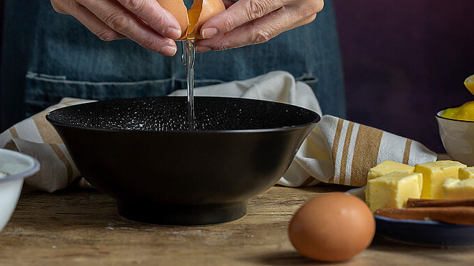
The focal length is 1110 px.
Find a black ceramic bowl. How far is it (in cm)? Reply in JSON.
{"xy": [181, 153], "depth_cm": 83.2}
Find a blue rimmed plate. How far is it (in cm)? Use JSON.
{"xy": [461, 230], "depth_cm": 80.4}
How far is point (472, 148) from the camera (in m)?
0.977
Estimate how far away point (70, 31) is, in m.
1.285
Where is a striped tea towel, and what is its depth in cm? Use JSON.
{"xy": [308, 165], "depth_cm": 98.6}
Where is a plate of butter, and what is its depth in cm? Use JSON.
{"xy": [451, 198], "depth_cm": 83.1}
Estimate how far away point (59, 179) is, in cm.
96.5
